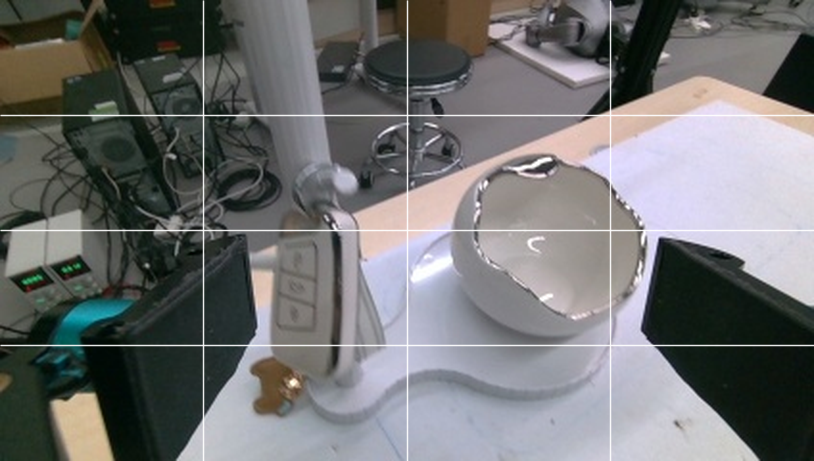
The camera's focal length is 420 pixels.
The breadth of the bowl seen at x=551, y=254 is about 0.12 metres.
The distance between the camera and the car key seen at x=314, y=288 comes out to 0.16 metres.
